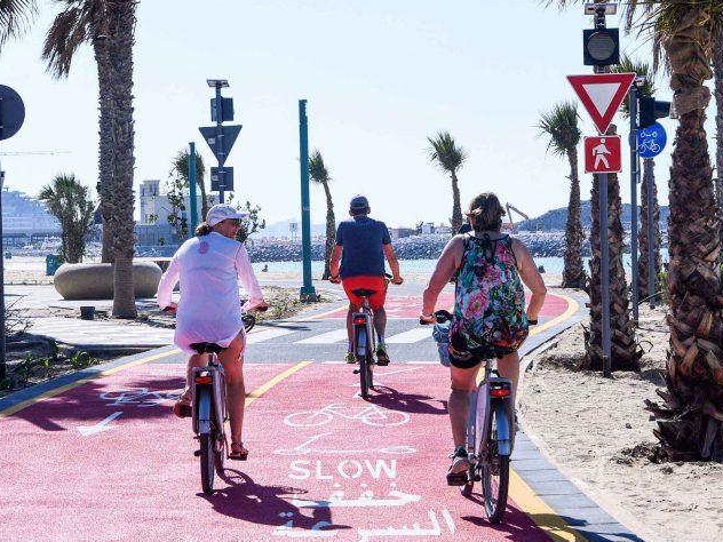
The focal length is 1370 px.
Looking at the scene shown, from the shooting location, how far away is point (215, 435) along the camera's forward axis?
25.9 feet

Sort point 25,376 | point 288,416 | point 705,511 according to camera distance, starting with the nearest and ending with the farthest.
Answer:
point 705,511
point 288,416
point 25,376

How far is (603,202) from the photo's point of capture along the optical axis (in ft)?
45.5

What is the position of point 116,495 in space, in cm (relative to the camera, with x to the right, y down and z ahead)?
(-141, 129, 784)

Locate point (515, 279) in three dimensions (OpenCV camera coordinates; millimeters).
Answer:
(827, 46, 7435)

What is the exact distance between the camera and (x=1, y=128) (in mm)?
14388

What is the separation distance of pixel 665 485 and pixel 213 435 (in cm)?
271

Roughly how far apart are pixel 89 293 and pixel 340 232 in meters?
20.8

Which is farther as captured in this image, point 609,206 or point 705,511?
point 609,206

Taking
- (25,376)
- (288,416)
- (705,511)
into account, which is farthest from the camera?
(25,376)

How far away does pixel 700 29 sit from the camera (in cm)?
943

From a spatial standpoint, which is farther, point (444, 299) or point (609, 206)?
point (444, 299)

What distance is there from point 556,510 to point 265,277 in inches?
2017

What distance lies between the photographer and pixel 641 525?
23.3 ft

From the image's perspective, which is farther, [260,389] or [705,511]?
[260,389]

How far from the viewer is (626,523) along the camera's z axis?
23.4 feet

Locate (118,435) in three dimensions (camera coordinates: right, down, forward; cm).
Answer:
(-182, 123, 1021)

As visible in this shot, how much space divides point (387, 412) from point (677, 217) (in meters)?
3.16

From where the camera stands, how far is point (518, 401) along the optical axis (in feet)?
40.2

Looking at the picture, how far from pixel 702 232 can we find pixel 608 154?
4.39m

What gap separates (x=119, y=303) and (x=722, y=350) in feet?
58.1

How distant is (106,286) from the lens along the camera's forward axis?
107ft

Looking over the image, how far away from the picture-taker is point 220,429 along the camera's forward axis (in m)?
7.95
